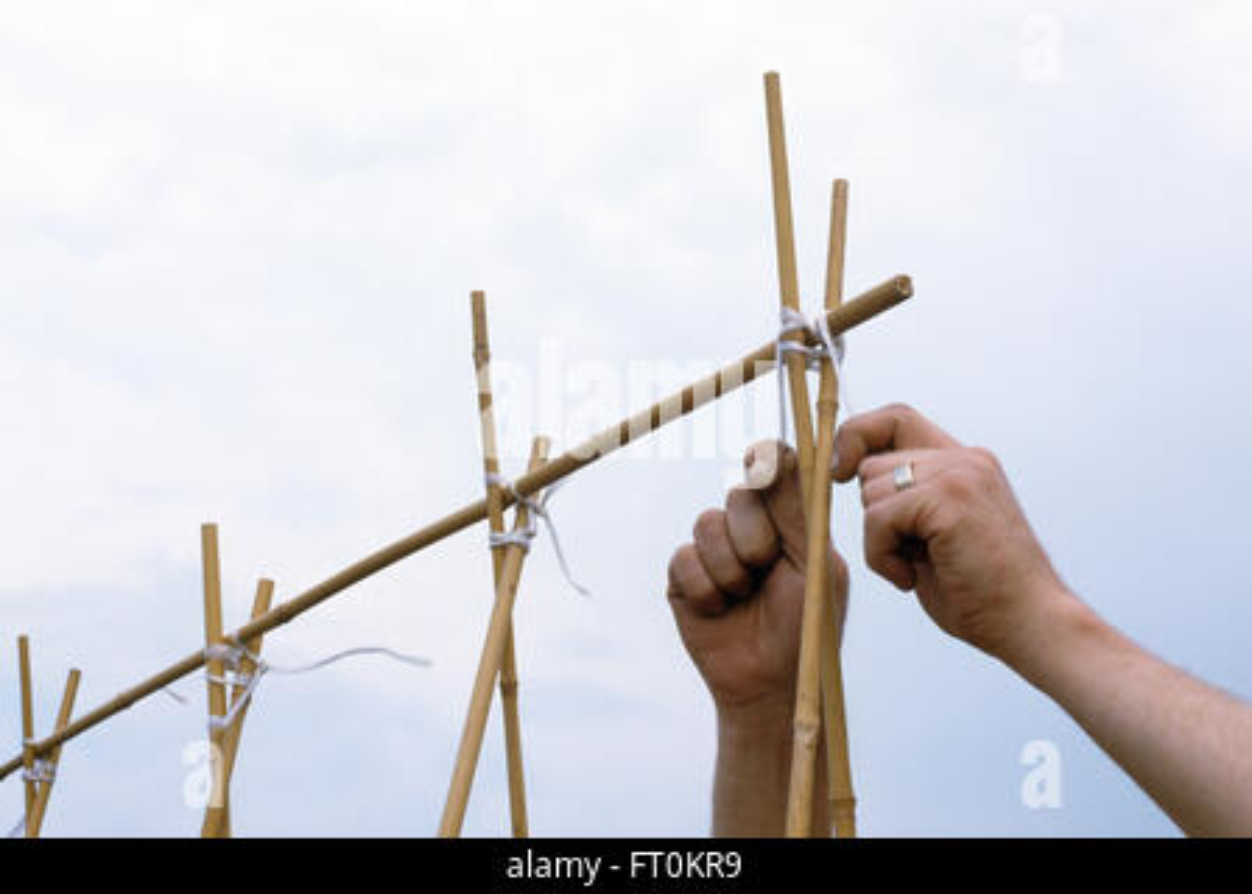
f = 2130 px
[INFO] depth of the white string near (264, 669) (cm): 154.3
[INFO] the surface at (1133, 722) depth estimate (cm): 97.3
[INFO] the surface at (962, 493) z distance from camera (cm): 101.3
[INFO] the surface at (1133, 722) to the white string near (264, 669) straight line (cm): 75.5
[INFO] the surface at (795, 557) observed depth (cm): 116.3
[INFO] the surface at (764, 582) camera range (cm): 118.4
